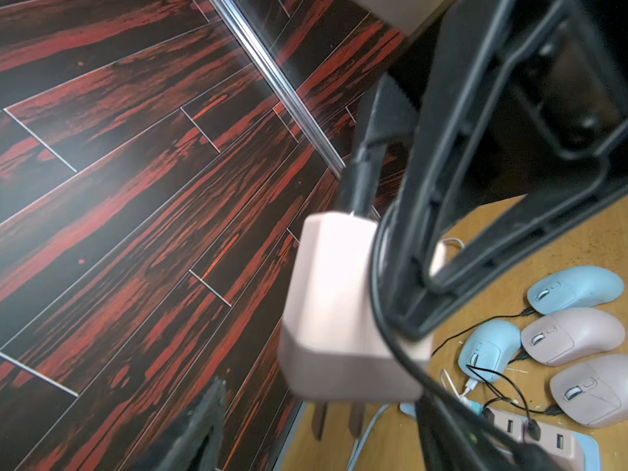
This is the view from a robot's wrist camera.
Question: How far must you still advance to be level with the mouse at (612, 388)?
A: 7.0cm
B: 12.4cm
Answer: B

Question: Work out whether, in its camera frame, the gripper shifts up or down to point straight at the mouse at (612, 388).
A: up
B: down
Answer: B

Question: how far left or right do the fingers have to go to be in line with the mouse at (612, 388)
A: 32.4cm left
B: 32.4cm right
Answer: B

